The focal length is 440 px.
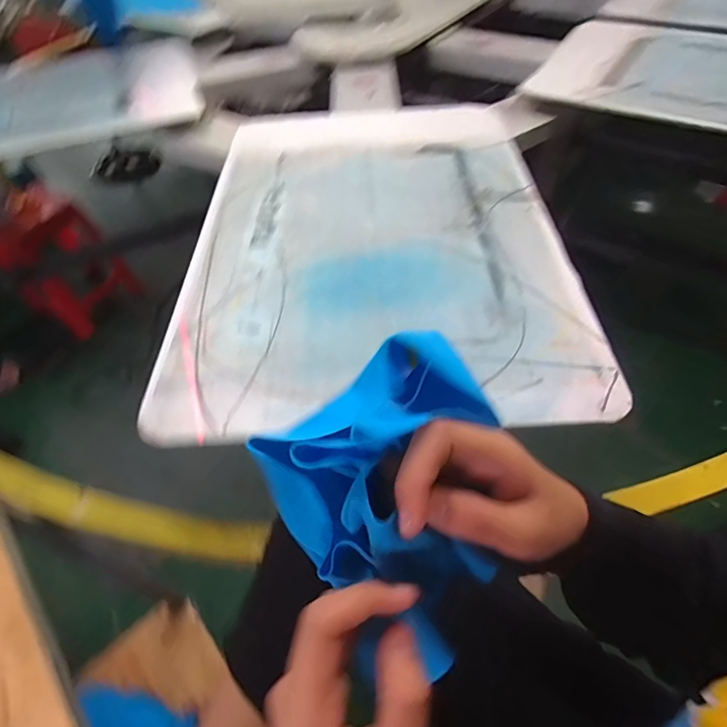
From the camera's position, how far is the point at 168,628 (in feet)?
3.319

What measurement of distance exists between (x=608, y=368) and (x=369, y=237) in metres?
0.420

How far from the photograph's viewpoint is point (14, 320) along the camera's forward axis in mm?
1631

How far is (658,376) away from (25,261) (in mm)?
2334

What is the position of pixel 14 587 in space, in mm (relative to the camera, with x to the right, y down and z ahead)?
(-360, 231, 459)

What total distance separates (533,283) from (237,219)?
0.510 metres

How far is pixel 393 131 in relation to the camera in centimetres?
98.7

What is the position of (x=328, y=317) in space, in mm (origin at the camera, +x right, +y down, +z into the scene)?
(-51, -66, 643)

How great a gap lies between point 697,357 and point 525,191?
1172mm

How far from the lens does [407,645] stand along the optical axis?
0.194 m

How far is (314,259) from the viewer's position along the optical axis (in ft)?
2.321

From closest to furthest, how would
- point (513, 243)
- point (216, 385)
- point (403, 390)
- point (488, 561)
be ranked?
point (488, 561) < point (403, 390) < point (216, 385) < point (513, 243)

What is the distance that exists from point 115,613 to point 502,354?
3.809 feet

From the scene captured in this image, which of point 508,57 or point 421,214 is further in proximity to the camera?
point 508,57

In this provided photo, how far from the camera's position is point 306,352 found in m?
0.612

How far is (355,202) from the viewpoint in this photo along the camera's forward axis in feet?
2.730

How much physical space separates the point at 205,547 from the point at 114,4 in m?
1.889

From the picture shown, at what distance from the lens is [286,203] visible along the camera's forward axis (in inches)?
32.34

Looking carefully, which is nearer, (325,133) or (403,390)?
(403,390)

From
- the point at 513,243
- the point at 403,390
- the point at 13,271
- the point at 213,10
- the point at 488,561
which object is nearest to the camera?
the point at 488,561

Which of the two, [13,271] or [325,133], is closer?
[325,133]

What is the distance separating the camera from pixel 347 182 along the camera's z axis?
2.842ft

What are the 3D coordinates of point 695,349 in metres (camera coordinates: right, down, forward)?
(1.170, -0.050, 1.567)
